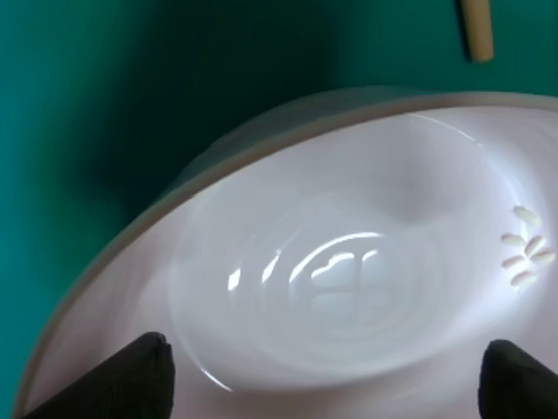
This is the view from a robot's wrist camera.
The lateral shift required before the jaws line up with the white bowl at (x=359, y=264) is 0.008 m to the right.
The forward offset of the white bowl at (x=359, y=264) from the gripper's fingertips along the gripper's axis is 0.033 m.
